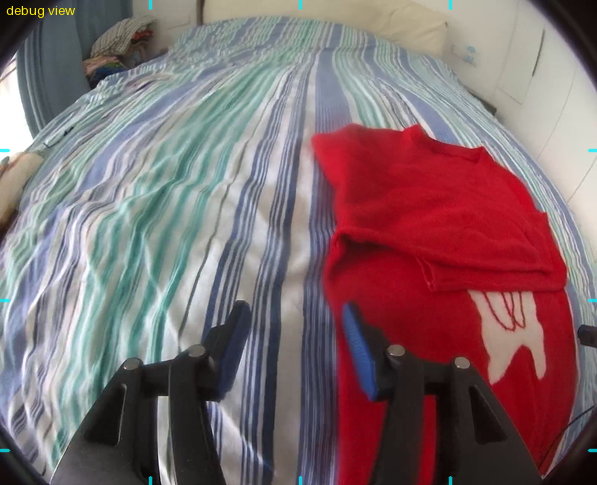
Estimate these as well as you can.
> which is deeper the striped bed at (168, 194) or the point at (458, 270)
the striped bed at (168, 194)
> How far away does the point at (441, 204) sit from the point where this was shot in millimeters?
approximately 199 millimeters
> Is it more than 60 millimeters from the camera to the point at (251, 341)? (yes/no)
yes
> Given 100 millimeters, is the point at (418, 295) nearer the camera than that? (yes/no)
no
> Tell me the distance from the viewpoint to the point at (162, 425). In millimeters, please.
approximately 85 millimeters
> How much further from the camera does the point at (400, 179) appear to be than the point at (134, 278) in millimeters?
approximately 76 millimeters
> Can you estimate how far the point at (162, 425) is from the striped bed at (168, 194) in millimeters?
approximately 181 millimeters
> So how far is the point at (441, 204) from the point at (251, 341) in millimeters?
approximately 213 millimeters
